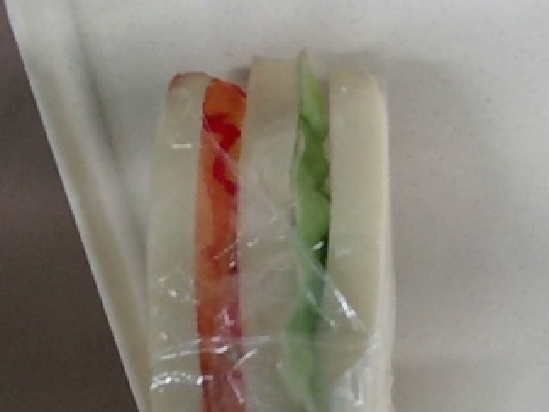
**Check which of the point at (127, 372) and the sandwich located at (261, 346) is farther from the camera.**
point at (127, 372)

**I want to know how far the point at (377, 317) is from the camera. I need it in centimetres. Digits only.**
12.7

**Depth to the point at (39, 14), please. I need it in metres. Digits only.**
0.172

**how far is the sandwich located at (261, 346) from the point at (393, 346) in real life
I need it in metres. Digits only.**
0.085

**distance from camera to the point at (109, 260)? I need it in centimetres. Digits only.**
19.3

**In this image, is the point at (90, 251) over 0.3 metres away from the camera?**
No.

